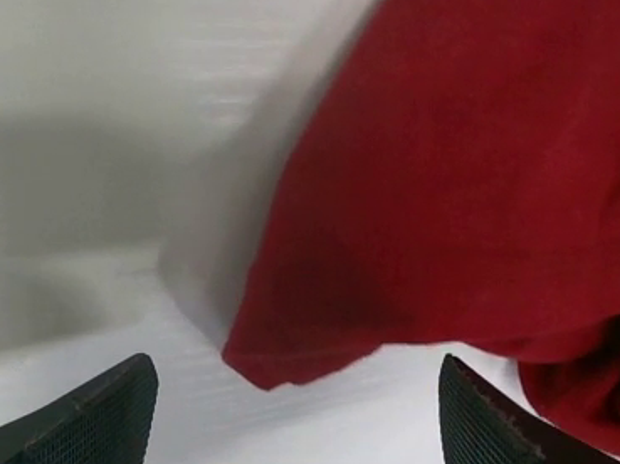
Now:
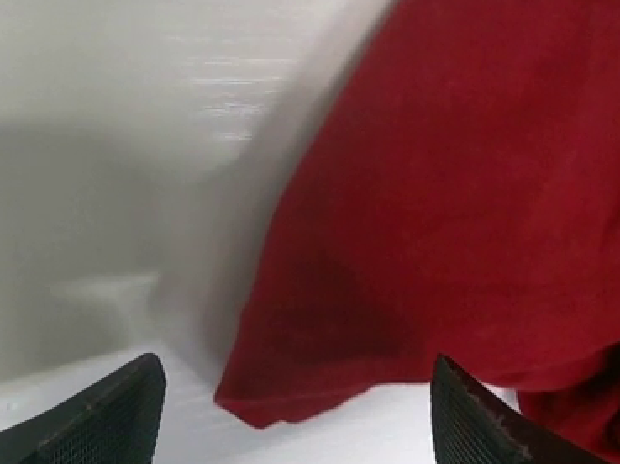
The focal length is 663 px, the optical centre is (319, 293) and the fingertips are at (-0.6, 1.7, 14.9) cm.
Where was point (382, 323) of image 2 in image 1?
[386, 286]
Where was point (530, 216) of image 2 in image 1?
[531, 183]
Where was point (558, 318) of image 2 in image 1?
[559, 287]
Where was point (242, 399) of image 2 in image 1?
[250, 358]
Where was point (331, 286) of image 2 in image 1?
[335, 253]
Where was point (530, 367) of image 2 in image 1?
[530, 334]
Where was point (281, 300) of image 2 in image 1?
[286, 265]
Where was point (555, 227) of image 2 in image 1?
[556, 196]
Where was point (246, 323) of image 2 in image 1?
[250, 291]
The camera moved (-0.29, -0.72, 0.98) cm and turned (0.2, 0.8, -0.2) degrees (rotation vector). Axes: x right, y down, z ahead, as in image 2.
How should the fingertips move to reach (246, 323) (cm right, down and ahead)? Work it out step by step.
Same point in image 1: (250, 291)
Lens distortion: small
With the camera's turn undone = (250, 291) rotated by (-0.2, -0.8, 0.2) degrees = (241, 293)
Disparity in y = 293 − 323 = -30 px
Pixels from centre = 293 − 293 = 0 px
Depth = (focal length × move down − pixels from centre × move ahead) ÷ disparity = (663 × (-0.72) − 0 × 0.98) ÷ (-30) = (-477.36 − 0) ÷ (-30) = -477.36 ÷ (-30) = 15.9 cm
Right of the camera = (x − centre x) × depth ÷ focal length = (246 − 319) × 15.9 ÷ 663 = -1.8 cm
Down from the camera = (y − centre y) × depth ÷ focal length = (323 − 293) × 15.9 ÷ 663 = 0.7 cm
Offset = (right, down, depth) − fingertips = (-1.8, 0.7, 15.9) − (-0.6, 1.7, 14.9) = (-1.2, -1.0, 1.0) cm
Would closing now pinch that exact spot? maybe
